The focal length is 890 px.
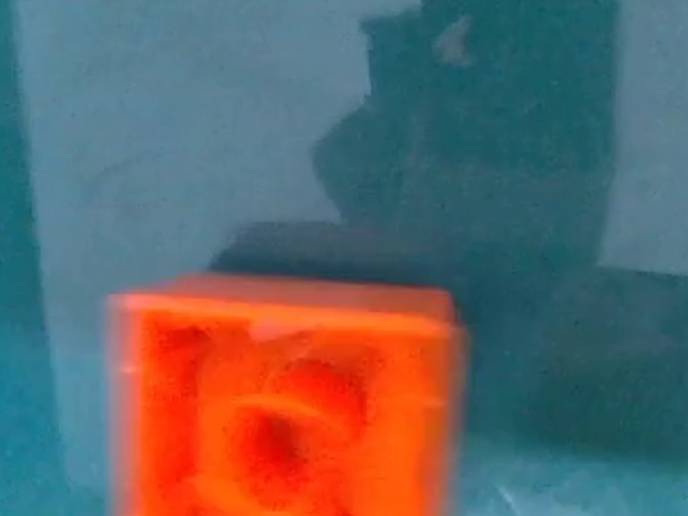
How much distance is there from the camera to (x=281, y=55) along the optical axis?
105 millimetres

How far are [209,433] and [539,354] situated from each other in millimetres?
42

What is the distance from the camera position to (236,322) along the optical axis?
88mm

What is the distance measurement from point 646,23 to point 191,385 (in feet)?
0.21

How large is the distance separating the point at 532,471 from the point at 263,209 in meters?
0.05

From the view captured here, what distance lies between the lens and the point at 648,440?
107mm

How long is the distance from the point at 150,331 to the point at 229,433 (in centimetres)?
1.3

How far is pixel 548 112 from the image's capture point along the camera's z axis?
102 mm

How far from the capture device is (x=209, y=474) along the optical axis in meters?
0.09

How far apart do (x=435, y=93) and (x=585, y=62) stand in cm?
1.7

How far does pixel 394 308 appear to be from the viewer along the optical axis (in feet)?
0.30

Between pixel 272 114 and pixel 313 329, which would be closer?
pixel 313 329

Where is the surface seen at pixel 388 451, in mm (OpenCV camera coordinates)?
(4, 19, 87)

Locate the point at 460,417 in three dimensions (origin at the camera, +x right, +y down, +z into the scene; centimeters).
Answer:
(1.4, 2.0, 11.0)

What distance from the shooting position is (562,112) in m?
0.10

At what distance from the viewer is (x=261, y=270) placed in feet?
0.36

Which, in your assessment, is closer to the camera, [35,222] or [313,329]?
[313,329]

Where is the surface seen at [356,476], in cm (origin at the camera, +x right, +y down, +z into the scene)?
(0.1, 2.2, 8.9)

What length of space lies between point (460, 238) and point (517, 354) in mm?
16

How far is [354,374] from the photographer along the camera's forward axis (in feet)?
0.29
